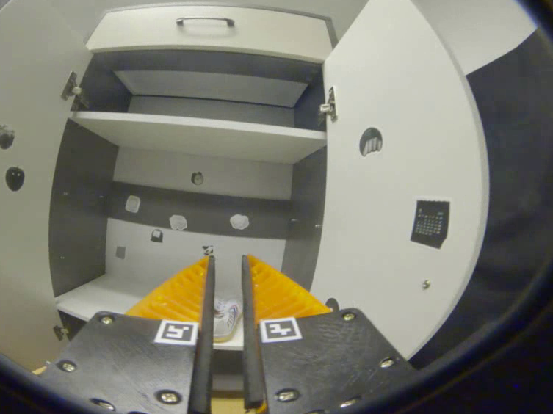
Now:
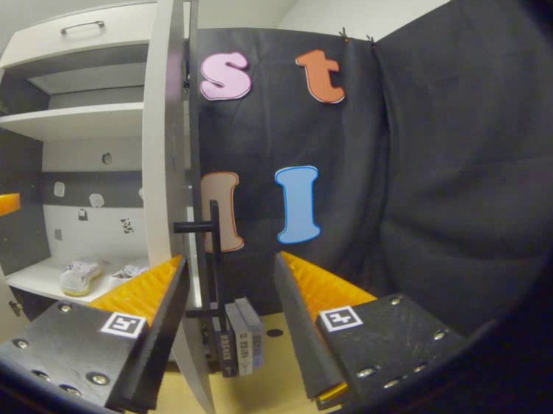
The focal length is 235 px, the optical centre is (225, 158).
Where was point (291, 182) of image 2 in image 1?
hidden
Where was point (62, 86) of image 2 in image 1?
[153, 87]
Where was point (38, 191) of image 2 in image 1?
[105, 203]
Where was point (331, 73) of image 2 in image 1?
hidden
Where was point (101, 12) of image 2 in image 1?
[230, 10]
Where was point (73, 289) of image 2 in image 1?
hidden
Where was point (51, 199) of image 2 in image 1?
[119, 213]
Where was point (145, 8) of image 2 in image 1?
[276, 18]
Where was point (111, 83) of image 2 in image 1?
[216, 94]
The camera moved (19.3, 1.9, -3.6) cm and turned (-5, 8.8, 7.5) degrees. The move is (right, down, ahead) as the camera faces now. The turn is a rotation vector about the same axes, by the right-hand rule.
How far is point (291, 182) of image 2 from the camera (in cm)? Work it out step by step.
Match in image 1: hidden, so can't triangulate
Depth ≈ 74.5 cm
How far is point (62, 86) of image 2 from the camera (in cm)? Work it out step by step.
Match in image 1: (153, 87)
Lens distortion: too large to triangulate
Depth ≈ 56.9 cm
